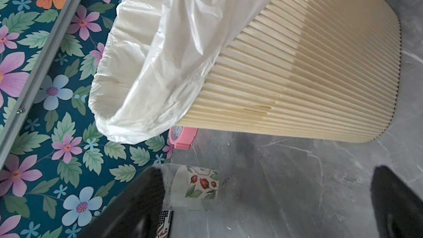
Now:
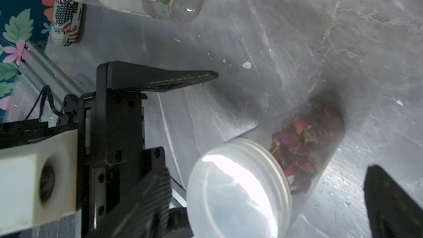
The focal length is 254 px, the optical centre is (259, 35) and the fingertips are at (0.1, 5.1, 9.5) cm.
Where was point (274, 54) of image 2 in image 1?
[290, 228]
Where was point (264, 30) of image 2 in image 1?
[281, 206]
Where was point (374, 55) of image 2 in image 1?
[355, 214]
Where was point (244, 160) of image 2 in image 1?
out of view
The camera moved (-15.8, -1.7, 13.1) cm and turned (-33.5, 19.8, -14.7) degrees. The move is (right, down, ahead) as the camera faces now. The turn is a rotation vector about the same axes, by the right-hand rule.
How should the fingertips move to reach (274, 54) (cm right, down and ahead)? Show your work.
Same point in image 1: (290, 228)
Lens distortion: small
Corrected for the turn = (290, 228) rotated by (33.5, -19.8, 14.7) degrees = (178, 46)
Parallax in x = 178 - 274 = -96 px
Pixels from centre = 178 - 259 = -81 px
Depth = (focal length × move right - pixels from centre × move ahead) / parallax = (254 × (-15.8) - (-81) × 13.1) / (-96) = (-4013.2 - (-1061.1)) / (-96) = -2952.1 / (-96) = 30.8 cm
Right of the camera ≈ 1.9 cm
Down from the camera ≈ 2.1 cm
Offset = (right, down, depth) - fingertips = (1.9, 2.1, 30.8) - (0.1, 5.1, 9.5) = (1.8, -3.0, 21.3) cm
Between the fingers? no
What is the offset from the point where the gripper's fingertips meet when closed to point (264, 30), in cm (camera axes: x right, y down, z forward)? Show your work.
Same point in image 1: (281, 206)
Lens distortion: small
Corrected for the turn = (281, 206) rotated by (33.5, -19.8, 14.7) degrees = (173, 30)
Parallax in x = 173 - 264 = -91 px
Pixels from centre = 173 - 259 = -86 px
Depth = (focal length × move right - pixels from centre × move ahead) / parallax = (254 × (-15.8) - (-86) × 13.1) / (-91) = (-4013.2 - (-1126.6)) / (-91) = -2886.6 / (-91) = 31.7 cm
Right of the camera = (x - centre x) × depth / focal length = (264 - 259) × 31.7 / 254 = 0.6 cm
Down from the camera = (y - centre y) × depth / focal length = (30 - 35) × 31.7 / 254 = -0.6 cm
Offset = (right, down, depth) - fingertips = (0.6, -0.6, 31.7) - (0.1, 5.1, 9.5) = (0.5, -5.7, 22.2) cm
Between the fingers? no
